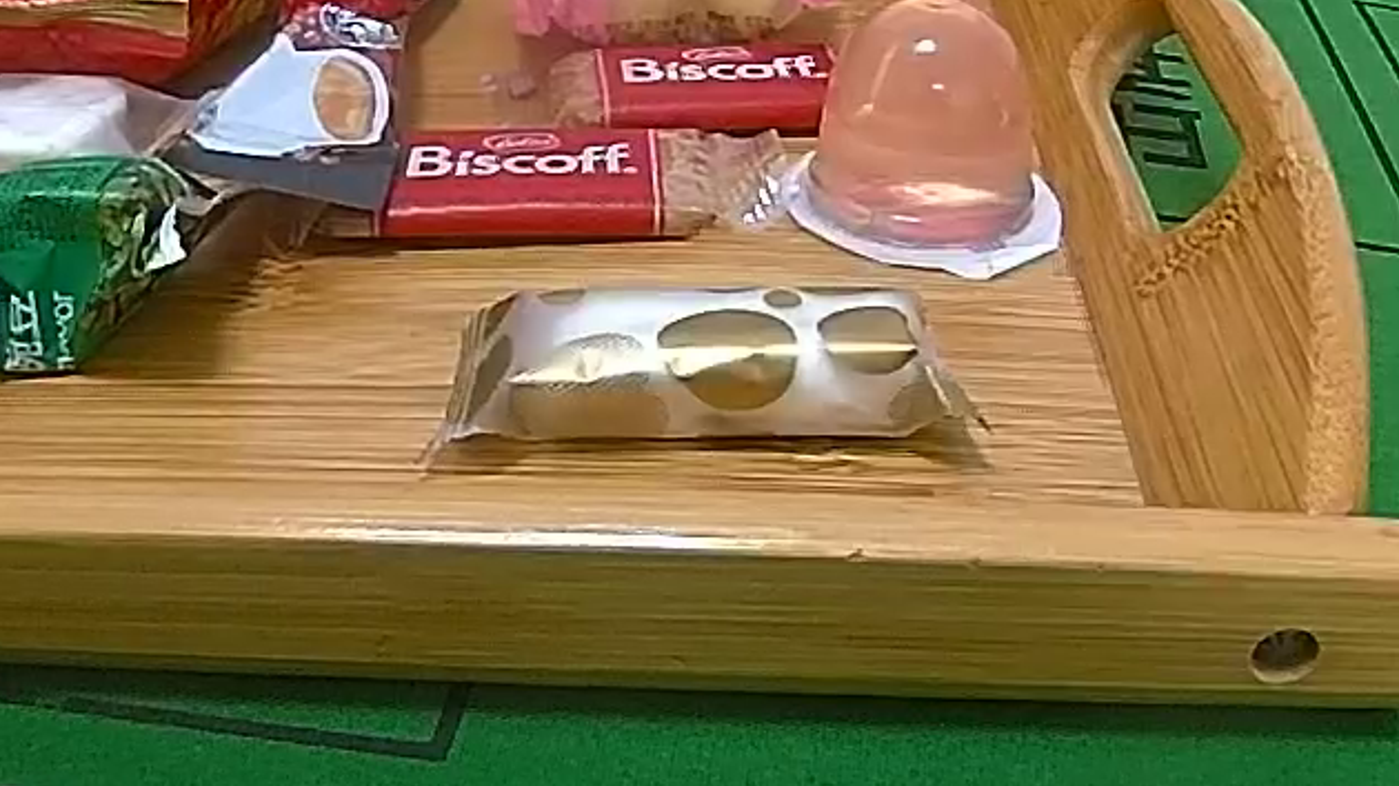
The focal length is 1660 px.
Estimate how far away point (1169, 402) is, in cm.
21.9
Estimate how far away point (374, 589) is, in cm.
18.4
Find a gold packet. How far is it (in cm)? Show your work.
Pixel: (627, 358)
Endpoints: (458, 370), (940, 358)
Span in the image = sqrt((940 - 458)^2 + (370 - 358)^2) = 482 px
Actual span: about 6.4 cm
Distance from the camera = focal length * actual span / span in the image = 1660 * 6.4 / 482 = 22.0 cm
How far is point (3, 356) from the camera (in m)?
0.232
